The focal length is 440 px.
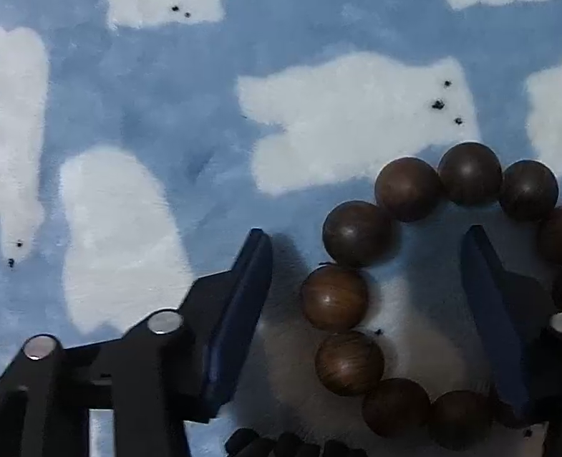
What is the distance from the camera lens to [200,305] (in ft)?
0.31

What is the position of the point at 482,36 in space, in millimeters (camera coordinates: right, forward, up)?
(72, 136, 68)

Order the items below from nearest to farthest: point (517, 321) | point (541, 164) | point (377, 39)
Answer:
point (517, 321) → point (541, 164) → point (377, 39)

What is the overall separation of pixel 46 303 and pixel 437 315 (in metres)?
0.14

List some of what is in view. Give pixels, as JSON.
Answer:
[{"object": "wooden bead bracelet", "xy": [454, 292]}]

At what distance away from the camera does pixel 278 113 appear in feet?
0.47

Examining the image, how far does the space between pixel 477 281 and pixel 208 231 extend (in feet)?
0.27

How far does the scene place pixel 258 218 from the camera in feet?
0.46

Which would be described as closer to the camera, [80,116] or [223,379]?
[223,379]

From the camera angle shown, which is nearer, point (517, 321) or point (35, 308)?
point (517, 321)

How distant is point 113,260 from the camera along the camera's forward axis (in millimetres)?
144

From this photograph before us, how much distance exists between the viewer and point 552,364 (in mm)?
68

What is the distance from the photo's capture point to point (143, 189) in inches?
5.70

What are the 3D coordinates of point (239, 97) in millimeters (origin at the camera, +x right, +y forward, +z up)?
(-15, 144, 43)

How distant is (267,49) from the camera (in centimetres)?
14.4

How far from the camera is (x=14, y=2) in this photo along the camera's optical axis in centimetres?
16.0

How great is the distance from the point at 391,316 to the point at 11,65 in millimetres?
178

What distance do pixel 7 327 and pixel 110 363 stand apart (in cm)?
10.0
